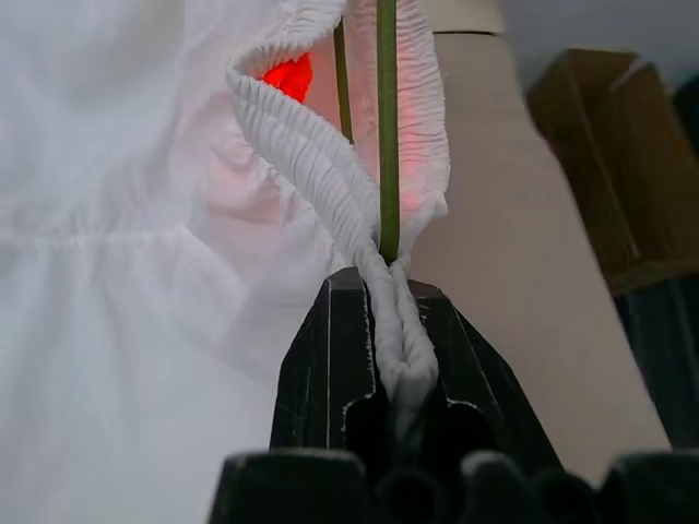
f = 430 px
**Question:** Where along the depth axis is the spot at pixel 666,221, counting from the camera?
**Answer:** ~0.828 m

**Question:** closer one? the spot at pixel 425,425 / the spot at pixel 317,137
**Answer:** the spot at pixel 425,425

**Question:** Determine whether the spot at pixel 324,169 is located at a distance greater than 0.2 m from the camera.
**Answer:** no

**Question:** Tell me the distance between the camera and the spot at pixel 651,252.
**Answer:** ~0.837 m

**Question:** Please tell me whether the spot at pixel 478,340 or the spot at pixel 301,144 is farther from the camera.
**Answer:** the spot at pixel 301,144

